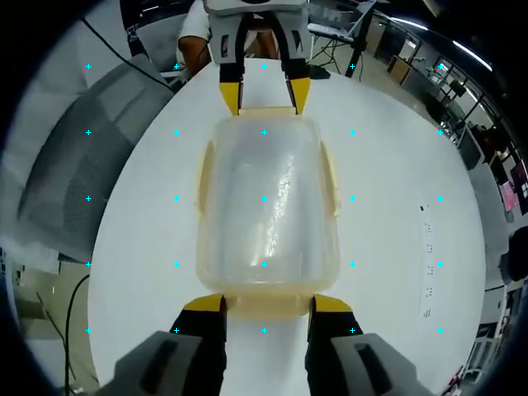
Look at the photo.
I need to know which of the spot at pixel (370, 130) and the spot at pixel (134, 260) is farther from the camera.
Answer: It would be the spot at pixel (370, 130).
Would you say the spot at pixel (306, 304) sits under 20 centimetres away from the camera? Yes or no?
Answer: Yes.
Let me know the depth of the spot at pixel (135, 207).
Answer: Approximately 21.5 centimetres.
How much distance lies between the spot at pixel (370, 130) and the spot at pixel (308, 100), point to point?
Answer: Close to 15.7 centimetres.
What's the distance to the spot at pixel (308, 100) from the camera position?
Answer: 32.9 centimetres from the camera.
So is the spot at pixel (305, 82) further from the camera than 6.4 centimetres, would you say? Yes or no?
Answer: Yes.
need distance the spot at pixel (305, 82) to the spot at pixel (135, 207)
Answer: Best guess: 28.2 centimetres.
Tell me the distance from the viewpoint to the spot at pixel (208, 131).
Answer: Roughly 27.4 centimetres from the viewpoint.
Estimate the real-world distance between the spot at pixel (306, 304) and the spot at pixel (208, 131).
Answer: It comes to 29.5 centimetres.
